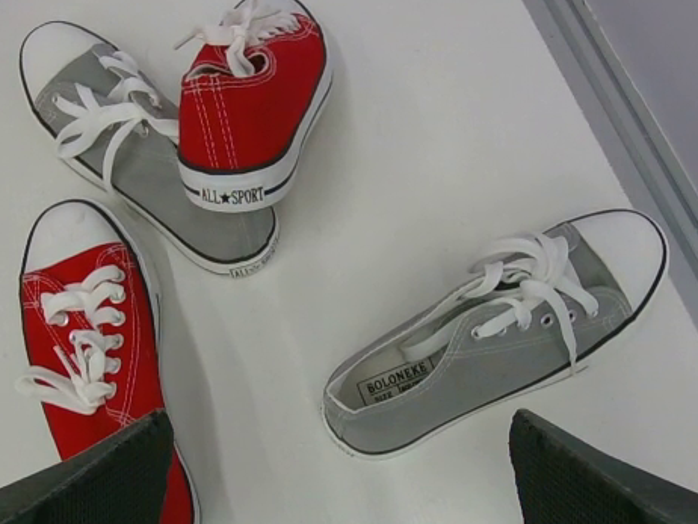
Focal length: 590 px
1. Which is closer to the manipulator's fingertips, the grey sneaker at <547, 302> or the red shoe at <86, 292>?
grey sneaker
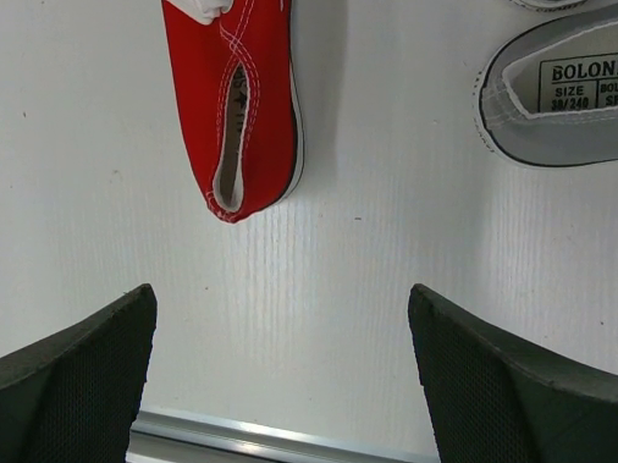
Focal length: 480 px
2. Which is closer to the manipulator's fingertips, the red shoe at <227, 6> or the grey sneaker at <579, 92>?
red shoe
